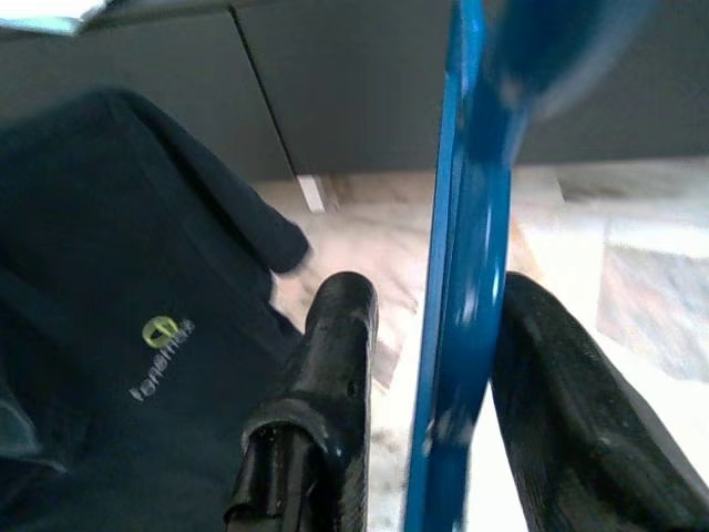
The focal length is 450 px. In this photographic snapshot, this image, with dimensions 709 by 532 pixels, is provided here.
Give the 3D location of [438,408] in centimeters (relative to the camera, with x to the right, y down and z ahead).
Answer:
(1.4, 2.4, 7.3)

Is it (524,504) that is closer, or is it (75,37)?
(524,504)

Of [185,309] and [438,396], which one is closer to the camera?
[438,396]

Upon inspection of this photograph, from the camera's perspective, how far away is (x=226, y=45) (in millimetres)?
632

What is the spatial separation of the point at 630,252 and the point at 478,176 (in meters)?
0.982

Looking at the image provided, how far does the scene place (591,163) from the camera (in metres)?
0.746

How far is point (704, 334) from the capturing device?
2.583ft

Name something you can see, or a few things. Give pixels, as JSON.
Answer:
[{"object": "blue hanger", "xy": [459, 277]}, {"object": "black shirt", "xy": [123, 288]}]

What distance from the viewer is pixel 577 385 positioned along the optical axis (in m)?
0.062

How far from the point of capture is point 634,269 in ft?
2.859

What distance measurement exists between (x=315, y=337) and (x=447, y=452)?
2.9 centimetres

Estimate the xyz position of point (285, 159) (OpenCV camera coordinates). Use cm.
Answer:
(-12.9, -19.0, 82.7)

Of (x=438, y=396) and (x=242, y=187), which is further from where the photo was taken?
(x=242, y=187)

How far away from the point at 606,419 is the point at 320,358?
0.040 m

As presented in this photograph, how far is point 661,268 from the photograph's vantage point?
2.831 feet

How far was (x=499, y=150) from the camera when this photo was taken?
0.071m

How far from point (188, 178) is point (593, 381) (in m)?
0.298

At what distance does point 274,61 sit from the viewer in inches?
25.50
